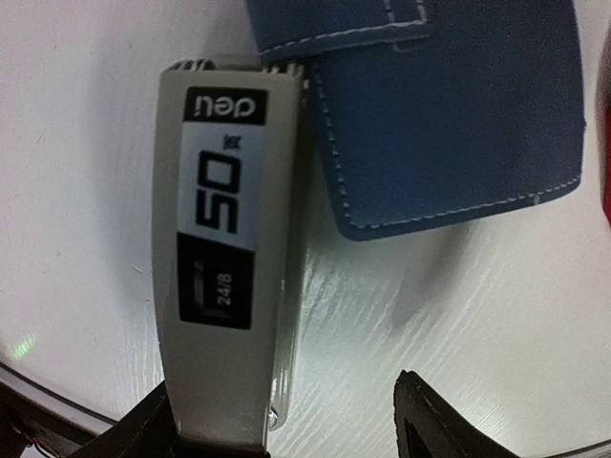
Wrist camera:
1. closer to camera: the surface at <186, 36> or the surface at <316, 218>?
surface at <186, 36>
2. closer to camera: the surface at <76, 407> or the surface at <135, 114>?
surface at <135, 114>
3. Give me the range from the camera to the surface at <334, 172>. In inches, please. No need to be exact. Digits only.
3
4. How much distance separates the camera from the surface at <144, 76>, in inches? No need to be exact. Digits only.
3
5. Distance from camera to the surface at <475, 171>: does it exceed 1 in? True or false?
true
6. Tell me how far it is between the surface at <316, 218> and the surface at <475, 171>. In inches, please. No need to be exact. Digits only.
2
